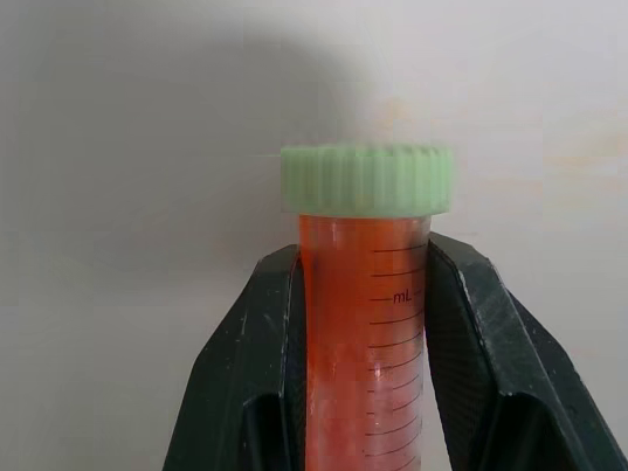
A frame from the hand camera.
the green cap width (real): 1.2 centimeters
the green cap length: 3.1 centimeters
